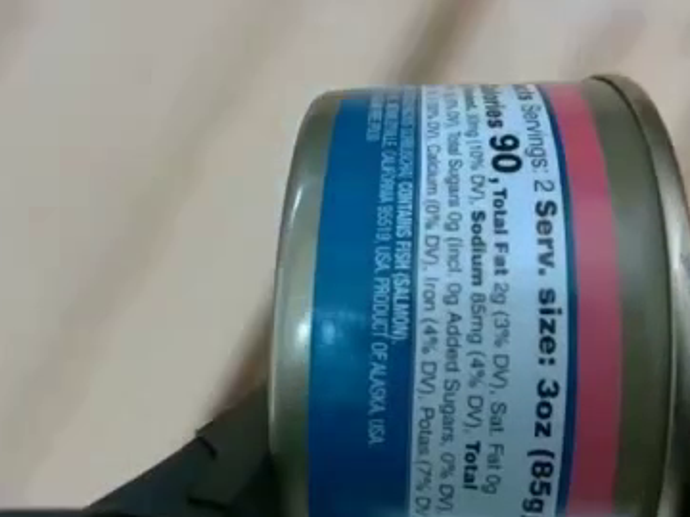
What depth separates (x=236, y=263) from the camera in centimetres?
20.7

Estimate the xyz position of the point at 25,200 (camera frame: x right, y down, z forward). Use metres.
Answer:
(-0.109, -0.020, 0.218)

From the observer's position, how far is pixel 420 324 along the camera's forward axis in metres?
0.064

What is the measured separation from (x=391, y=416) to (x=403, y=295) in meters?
0.013

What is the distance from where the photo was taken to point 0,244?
0.218 m

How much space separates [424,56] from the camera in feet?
0.669

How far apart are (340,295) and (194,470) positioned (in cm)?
2.4

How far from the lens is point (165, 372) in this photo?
0.682ft

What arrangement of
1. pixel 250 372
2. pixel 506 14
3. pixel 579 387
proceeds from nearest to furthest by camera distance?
pixel 579 387
pixel 250 372
pixel 506 14

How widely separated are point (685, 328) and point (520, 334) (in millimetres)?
17

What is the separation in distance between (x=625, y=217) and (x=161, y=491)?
0.056m

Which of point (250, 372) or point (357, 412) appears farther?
point (250, 372)

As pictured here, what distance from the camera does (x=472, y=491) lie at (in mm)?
63

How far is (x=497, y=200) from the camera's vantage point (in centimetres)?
6.7

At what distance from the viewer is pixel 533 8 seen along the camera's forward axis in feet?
0.791

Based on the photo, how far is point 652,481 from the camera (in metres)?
0.060

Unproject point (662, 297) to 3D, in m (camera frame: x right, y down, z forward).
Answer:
(0.032, 0.004, 0.062)

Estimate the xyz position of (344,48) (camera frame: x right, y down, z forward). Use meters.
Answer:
(0.000, -0.068, 0.205)

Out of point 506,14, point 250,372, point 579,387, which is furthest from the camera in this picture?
point 506,14

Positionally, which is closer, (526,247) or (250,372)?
(526,247)

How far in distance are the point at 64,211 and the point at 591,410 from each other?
19.9cm

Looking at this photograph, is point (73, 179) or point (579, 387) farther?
point (73, 179)
